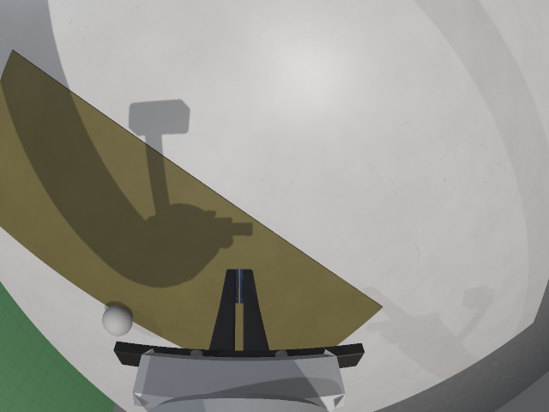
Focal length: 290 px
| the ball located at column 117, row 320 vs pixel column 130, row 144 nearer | Pixel column 130, row 144 |
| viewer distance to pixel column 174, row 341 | 34.6cm |
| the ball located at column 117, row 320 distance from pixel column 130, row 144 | 20.7cm |
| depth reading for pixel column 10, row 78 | 19.3cm |
